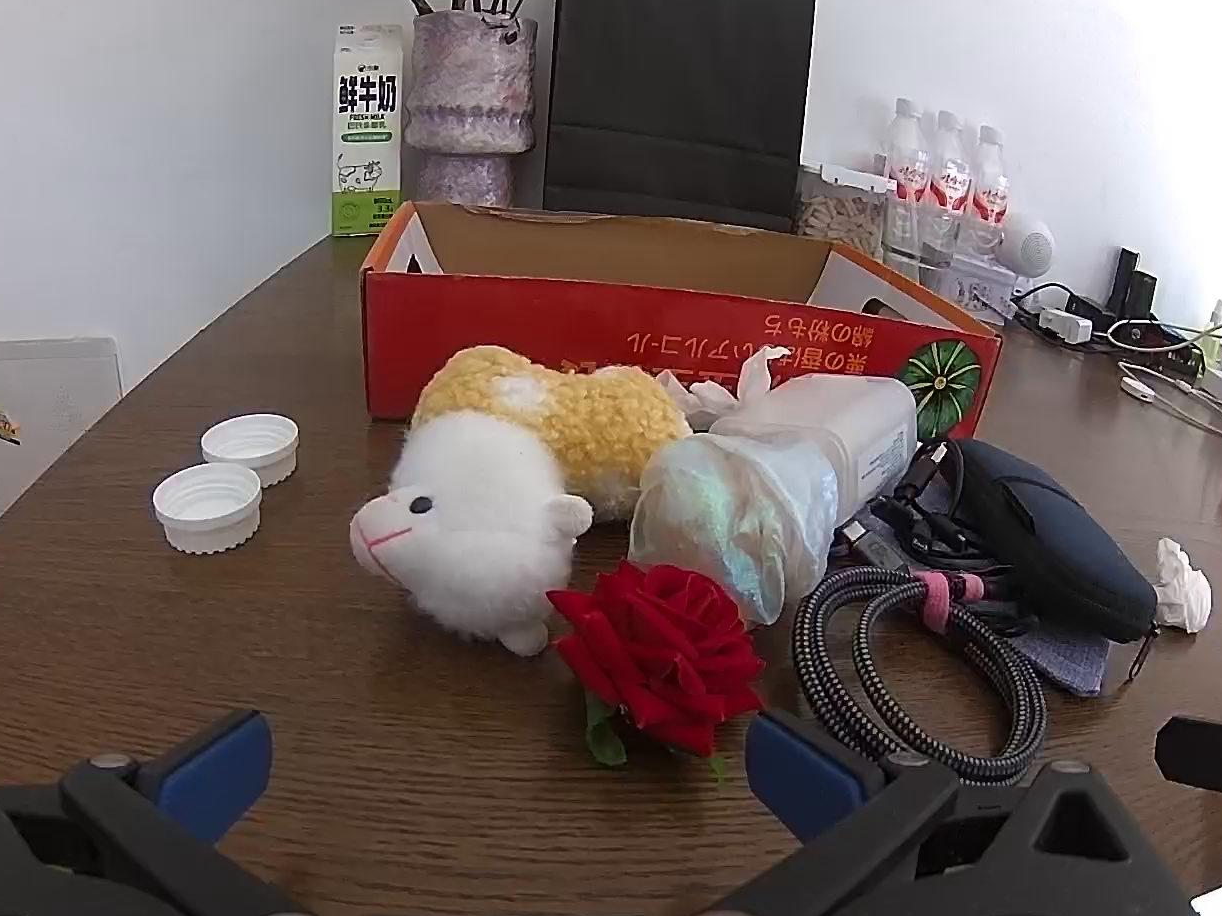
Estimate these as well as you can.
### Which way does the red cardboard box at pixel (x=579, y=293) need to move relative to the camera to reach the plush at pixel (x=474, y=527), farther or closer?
Closer.

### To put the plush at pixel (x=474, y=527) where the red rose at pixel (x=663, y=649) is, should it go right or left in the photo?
Right.

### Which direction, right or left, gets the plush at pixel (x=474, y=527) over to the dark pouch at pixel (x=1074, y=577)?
Right.

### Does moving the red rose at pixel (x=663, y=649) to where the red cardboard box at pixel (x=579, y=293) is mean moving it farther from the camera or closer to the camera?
Farther.

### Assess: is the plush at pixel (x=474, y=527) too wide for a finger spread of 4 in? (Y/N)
N.

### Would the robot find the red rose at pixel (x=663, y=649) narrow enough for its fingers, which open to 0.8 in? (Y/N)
N.

